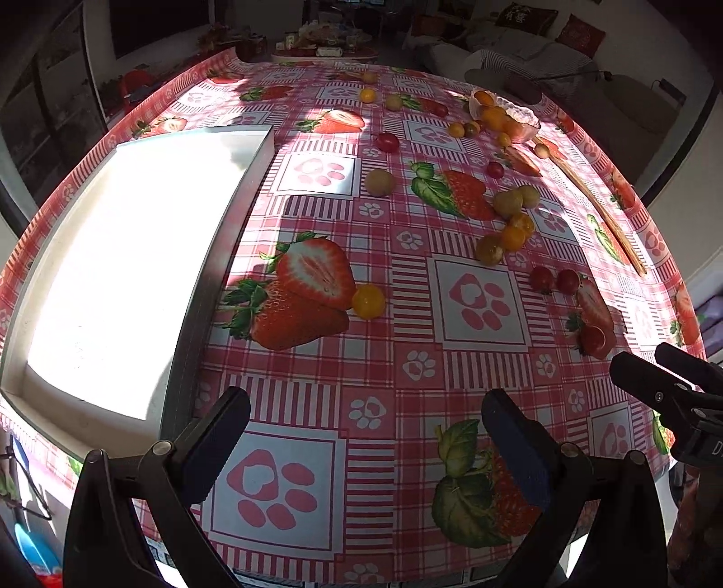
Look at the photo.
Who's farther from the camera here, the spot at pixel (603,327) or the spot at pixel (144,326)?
spot at pixel (603,327)
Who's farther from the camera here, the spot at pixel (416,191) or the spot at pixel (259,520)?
spot at pixel (416,191)
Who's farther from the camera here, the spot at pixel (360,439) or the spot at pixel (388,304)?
spot at pixel (388,304)
